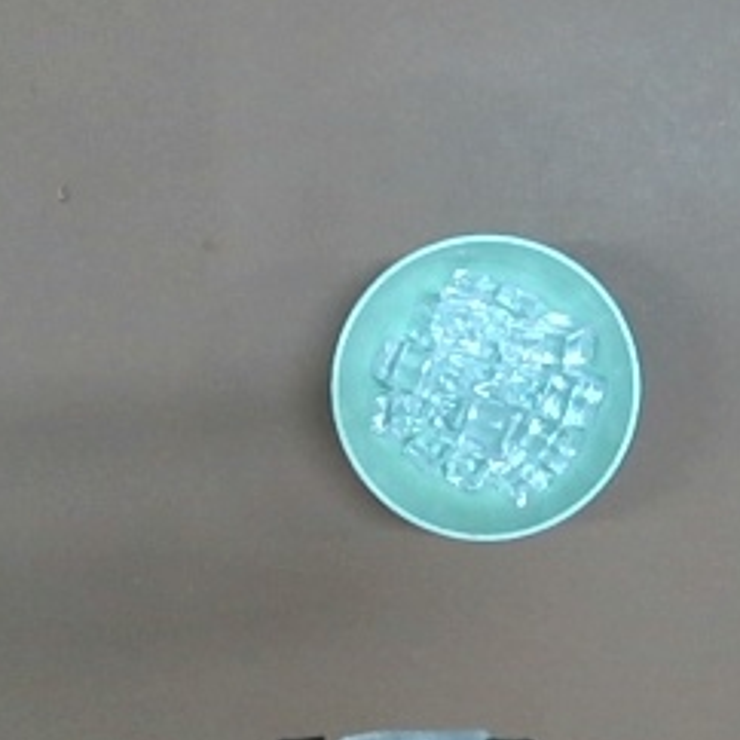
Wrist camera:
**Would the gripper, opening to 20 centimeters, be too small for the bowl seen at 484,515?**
No

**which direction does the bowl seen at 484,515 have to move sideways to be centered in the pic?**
Left

